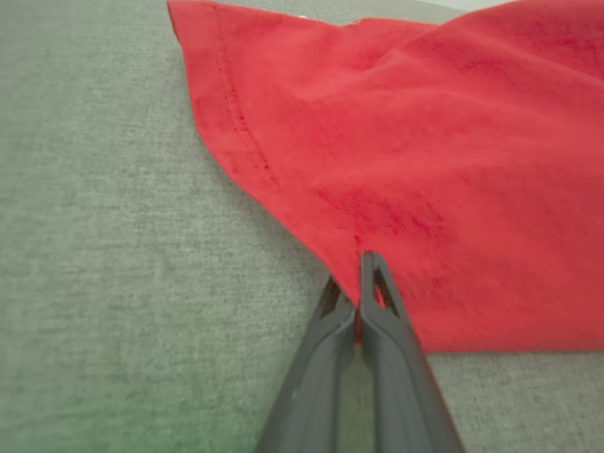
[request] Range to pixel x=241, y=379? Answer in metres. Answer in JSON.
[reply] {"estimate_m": 0.084}
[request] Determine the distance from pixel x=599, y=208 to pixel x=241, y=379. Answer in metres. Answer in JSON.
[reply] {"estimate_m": 0.120}
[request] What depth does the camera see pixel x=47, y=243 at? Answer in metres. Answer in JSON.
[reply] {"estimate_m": 0.097}
